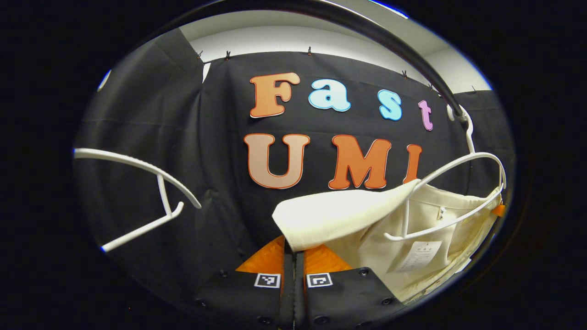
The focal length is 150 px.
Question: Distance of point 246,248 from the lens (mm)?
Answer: Roughly 876 mm from the viewpoint.

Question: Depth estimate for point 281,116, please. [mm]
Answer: It's roughly 721 mm from the lens.

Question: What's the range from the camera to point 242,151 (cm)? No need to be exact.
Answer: Its depth is about 76 cm.

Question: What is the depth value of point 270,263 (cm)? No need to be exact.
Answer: Looks like 8 cm.

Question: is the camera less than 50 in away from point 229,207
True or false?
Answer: true

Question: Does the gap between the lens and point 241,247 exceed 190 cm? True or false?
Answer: false

